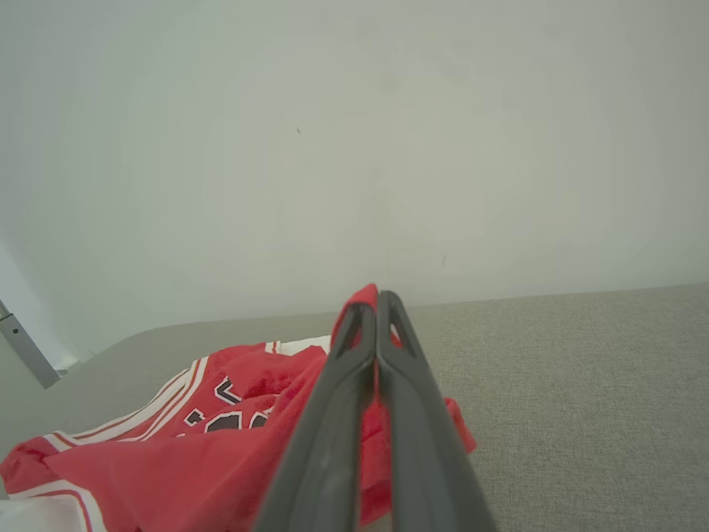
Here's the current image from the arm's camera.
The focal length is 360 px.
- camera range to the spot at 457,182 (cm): 55.3
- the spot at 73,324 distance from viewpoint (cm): 102.7
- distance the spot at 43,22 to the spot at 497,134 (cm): 82.9
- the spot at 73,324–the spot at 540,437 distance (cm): 119.5
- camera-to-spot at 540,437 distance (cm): 22.4
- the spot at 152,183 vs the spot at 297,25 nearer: spot at 297,25
